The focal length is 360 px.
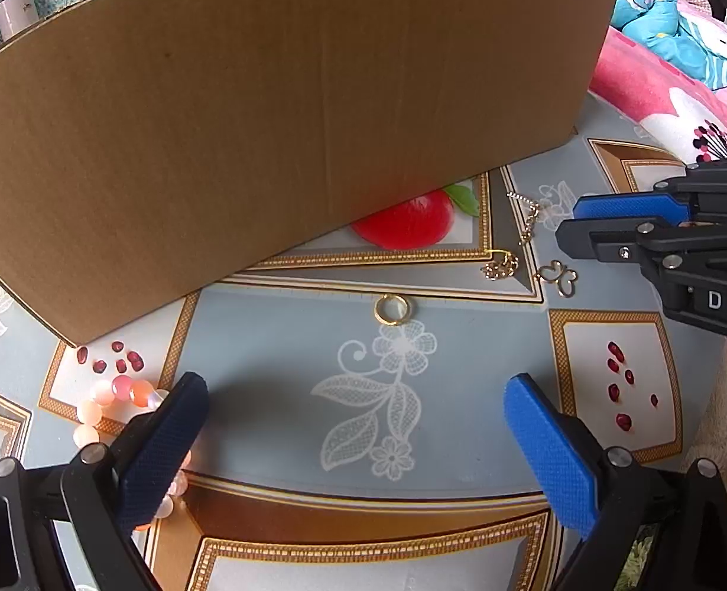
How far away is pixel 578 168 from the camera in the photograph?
7.31 inches

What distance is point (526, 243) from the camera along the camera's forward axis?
15.1 centimetres

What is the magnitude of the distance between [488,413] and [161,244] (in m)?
0.12

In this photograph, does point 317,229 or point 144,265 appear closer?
point 144,265

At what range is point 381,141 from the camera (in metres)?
0.12

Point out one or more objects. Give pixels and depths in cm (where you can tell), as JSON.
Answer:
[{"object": "open cardboard box", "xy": [257, 119], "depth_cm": 9.0}, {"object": "gold ring", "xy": [394, 309]}, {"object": "clasp", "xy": [529, 220], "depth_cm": 15.9}, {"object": "pink bead bracelet", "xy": [121, 403]}]

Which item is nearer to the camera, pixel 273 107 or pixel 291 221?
pixel 273 107

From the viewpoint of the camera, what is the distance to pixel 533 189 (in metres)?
0.17

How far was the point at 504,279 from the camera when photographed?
0.14 metres

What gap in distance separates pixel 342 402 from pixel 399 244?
6.9 centimetres

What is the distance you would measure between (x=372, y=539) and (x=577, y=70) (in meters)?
0.23

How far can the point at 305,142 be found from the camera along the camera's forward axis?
0.11m

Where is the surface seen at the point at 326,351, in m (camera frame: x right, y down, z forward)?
(-0.013, 0.019, 0.123)

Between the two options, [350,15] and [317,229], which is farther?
[317,229]

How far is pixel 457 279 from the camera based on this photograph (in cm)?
14.0

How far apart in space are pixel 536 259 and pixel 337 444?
11.2cm

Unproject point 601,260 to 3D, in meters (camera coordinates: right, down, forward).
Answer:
(0.096, -0.013, 0.123)

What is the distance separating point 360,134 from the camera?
114mm
